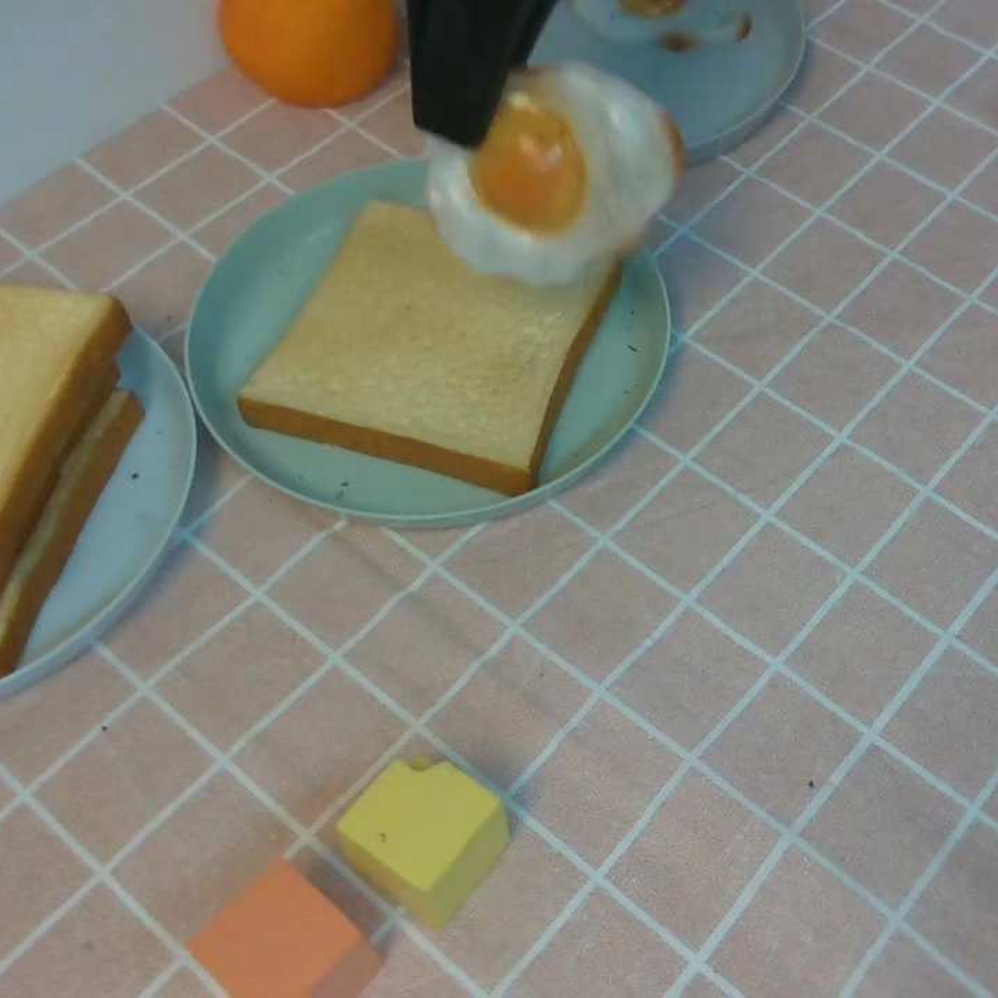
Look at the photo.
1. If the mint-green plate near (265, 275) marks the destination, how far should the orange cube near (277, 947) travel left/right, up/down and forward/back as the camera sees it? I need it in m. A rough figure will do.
left by 0.06 m; up by 0.22 m; forward by 0.18 m
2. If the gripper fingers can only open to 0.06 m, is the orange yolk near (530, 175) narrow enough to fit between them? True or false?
true
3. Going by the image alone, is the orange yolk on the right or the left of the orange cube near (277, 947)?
right
